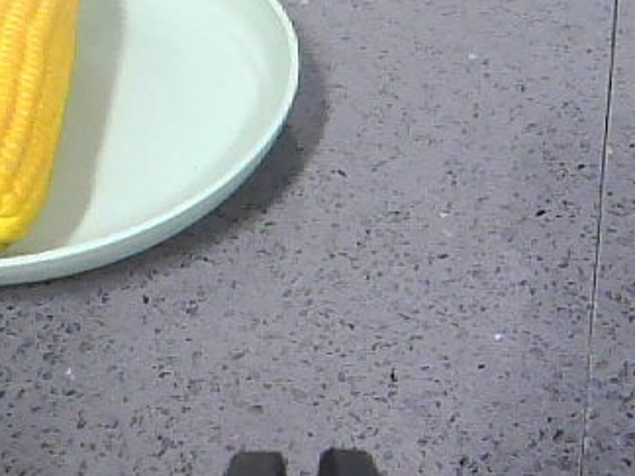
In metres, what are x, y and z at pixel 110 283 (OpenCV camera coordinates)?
(-0.067, 0.015, 0.313)

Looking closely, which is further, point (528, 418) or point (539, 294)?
point (539, 294)

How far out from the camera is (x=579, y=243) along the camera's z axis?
1.034 ft

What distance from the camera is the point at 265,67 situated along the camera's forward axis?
0.370 meters

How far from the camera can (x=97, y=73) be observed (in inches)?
15.01

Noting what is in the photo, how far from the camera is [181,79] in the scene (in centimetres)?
37.8

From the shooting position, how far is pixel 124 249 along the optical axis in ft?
0.972

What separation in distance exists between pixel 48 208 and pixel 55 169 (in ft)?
0.068

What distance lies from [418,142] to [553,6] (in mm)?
106

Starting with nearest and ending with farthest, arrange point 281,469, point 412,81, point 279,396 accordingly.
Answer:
point 281,469, point 279,396, point 412,81

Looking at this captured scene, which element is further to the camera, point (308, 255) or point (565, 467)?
point (308, 255)

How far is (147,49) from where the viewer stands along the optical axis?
1.285 feet

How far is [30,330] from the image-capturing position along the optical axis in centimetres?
30.0

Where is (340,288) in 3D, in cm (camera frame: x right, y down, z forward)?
(0.7, 1.6, 30.7)

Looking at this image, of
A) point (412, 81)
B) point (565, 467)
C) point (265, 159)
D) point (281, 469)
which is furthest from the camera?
point (412, 81)

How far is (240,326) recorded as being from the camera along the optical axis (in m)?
0.298

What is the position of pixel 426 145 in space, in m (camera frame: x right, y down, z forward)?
(0.040, -0.034, 0.354)

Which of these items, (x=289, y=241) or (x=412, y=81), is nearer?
(x=289, y=241)

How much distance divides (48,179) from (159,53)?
0.095 meters

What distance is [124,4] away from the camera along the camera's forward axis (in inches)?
16.20

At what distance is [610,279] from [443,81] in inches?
4.58

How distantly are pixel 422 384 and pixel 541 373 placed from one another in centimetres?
3.5
